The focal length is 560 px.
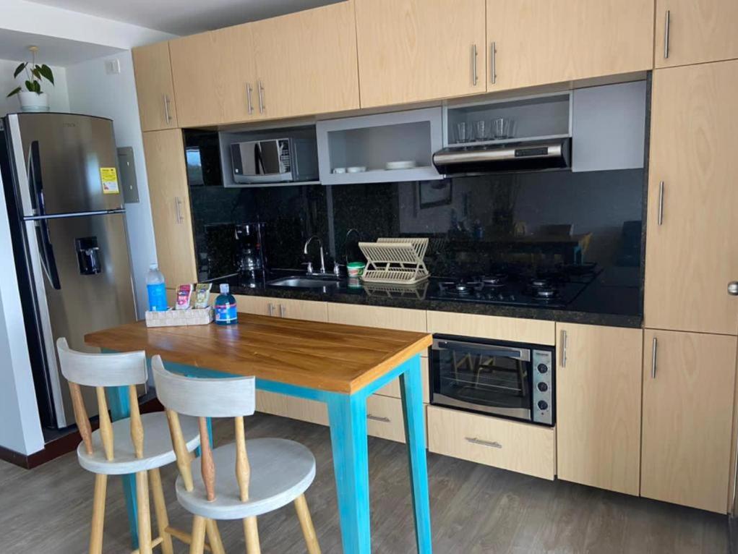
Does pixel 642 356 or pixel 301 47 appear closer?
pixel 642 356

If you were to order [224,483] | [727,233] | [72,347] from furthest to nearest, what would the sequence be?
[72,347], [727,233], [224,483]

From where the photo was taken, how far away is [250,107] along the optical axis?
10.3 ft

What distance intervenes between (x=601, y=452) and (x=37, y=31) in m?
3.46

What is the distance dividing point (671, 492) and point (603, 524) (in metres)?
0.30

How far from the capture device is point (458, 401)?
2.70 meters

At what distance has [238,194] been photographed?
386 centimetres

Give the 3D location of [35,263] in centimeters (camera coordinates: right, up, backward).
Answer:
(-181, 7, -305)

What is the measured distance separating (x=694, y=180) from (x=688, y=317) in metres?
0.52

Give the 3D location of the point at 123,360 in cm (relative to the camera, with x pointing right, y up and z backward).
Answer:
(-74, -25, -170)

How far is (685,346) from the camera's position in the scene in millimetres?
2153

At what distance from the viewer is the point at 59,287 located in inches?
124

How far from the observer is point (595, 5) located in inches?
85.7

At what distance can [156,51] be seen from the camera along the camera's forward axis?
11.0 ft

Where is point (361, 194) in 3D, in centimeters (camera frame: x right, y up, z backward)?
(-5, 52, -352)

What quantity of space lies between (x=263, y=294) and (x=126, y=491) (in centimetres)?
135

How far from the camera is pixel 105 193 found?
337 cm

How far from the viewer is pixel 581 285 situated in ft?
9.07

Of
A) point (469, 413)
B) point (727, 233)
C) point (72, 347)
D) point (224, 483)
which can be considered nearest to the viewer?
point (224, 483)

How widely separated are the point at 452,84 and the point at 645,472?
186 cm

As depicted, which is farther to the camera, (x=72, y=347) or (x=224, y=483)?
(x=72, y=347)

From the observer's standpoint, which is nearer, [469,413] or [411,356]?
[411,356]

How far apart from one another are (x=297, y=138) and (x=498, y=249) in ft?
4.59
